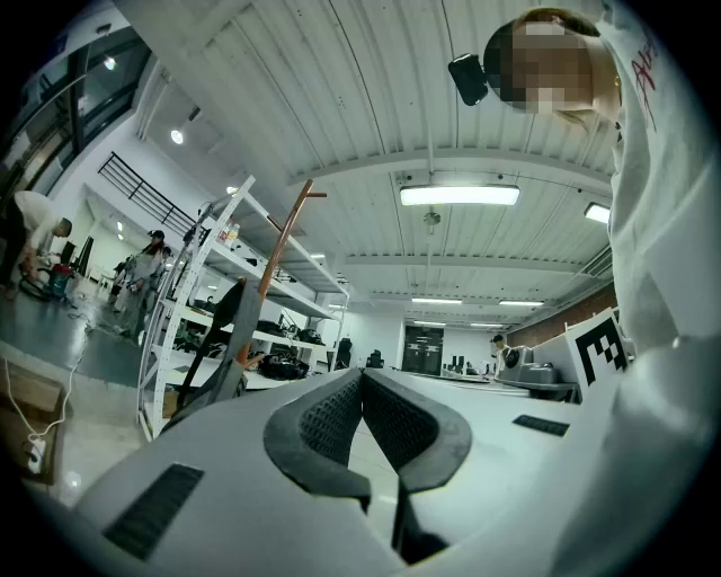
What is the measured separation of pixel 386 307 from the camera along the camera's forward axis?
14.559ft

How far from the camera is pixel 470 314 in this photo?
4269mm

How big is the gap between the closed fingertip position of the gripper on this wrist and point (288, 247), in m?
1.410

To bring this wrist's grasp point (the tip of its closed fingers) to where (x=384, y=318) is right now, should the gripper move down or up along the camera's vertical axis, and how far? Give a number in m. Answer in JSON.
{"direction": "down", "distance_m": 0.753}

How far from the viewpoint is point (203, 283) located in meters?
2.926

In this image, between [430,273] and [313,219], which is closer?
[313,219]

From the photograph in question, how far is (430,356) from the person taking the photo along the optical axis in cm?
454.1

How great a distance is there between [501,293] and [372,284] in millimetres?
2977

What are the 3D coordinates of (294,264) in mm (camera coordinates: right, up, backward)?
(-648, 234, -1625)

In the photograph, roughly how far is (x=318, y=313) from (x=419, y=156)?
1834 millimetres

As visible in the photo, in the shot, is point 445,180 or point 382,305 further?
point 382,305

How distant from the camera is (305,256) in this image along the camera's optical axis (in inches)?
56.91

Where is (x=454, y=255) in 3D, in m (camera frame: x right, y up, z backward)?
(1.476, 0.505, -2.421)

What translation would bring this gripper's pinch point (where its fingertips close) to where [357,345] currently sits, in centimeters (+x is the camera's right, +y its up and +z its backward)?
(-6.0, -147.7, -424.8)

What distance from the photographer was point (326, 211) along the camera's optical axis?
2.095 meters

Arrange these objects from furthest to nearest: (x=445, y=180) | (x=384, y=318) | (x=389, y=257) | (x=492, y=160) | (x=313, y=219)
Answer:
(x=384, y=318)
(x=389, y=257)
(x=313, y=219)
(x=445, y=180)
(x=492, y=160)

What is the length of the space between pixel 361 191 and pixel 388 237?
0.838 m

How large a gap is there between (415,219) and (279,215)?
1879 millimetres

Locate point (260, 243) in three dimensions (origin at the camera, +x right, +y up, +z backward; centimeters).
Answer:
(-88.1, 39.0, -136.9)

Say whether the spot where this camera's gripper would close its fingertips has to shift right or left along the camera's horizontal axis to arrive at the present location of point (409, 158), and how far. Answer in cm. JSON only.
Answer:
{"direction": "right", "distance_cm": 40.1}

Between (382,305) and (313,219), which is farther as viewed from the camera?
(382,305)

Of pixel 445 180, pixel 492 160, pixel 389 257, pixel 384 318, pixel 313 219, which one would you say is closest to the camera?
pixel 492 160

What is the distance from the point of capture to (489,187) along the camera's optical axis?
1.008 meters

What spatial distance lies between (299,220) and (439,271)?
2480 mm

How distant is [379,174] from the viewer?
4.897ft

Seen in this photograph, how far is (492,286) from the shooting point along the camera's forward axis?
2960 millimetres

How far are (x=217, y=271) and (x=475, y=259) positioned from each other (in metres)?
3.201
